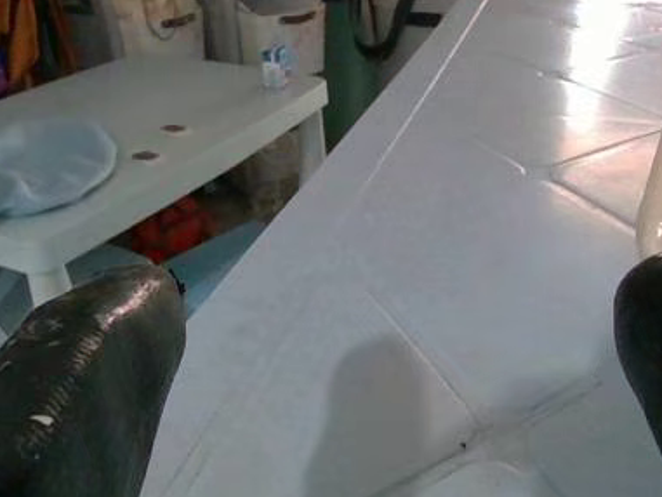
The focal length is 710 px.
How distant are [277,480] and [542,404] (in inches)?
2.82

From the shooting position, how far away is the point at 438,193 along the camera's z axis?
30.1 centimetres

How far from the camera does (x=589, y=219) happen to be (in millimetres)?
272

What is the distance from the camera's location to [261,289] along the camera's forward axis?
238 millimetres

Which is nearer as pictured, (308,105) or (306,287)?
(306,287)

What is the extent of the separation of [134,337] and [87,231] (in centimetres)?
79.4

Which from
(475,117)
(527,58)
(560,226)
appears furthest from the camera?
(527,58)

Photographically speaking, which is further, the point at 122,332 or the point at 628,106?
the point at 628,106

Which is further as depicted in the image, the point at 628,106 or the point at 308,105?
the point at 308,105

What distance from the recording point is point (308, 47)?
1.563 meters

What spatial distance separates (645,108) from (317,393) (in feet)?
0.993

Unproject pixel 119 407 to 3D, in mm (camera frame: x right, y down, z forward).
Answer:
(-23, 17, 78)

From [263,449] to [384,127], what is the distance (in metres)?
0.242

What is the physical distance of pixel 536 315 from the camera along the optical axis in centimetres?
21.7

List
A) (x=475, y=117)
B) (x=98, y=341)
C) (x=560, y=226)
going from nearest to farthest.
1. (x=98, y=341)
2. (x=560, y=226)
3. (x=475, y=117)

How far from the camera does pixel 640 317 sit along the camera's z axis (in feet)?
0.304

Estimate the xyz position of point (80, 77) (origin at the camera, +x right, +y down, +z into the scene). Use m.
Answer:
(-0.470, -0.323, 1.348)

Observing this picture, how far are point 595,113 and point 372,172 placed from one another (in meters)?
0.152

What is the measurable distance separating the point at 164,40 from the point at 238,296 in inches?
54.87

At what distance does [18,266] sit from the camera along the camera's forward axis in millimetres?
804

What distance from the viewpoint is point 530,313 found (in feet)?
0.715

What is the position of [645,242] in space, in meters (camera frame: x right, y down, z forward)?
(0.099, -0.002, 0.217)

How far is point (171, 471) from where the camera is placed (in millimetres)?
167
